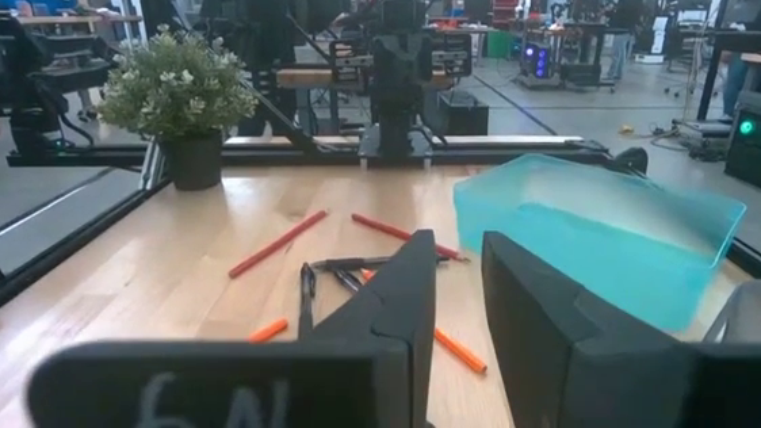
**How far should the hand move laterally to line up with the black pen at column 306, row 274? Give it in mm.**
left by 125

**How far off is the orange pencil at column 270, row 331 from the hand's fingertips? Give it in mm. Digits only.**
299

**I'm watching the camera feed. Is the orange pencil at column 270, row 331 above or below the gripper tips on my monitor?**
below

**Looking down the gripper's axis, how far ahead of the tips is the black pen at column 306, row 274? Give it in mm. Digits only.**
279

